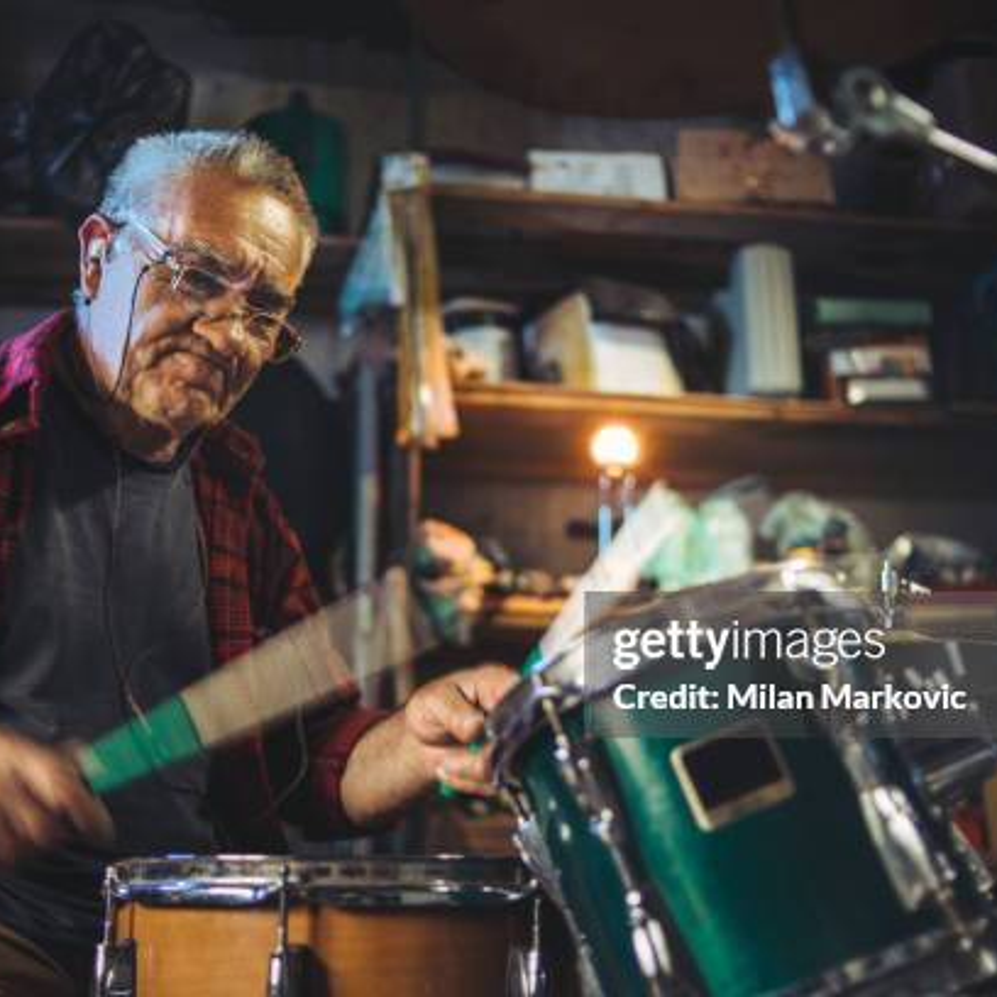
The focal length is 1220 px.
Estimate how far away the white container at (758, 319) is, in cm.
283.0
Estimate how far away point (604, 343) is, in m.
2.756
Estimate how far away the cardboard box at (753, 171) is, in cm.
288.3
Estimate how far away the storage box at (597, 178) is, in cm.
283.2
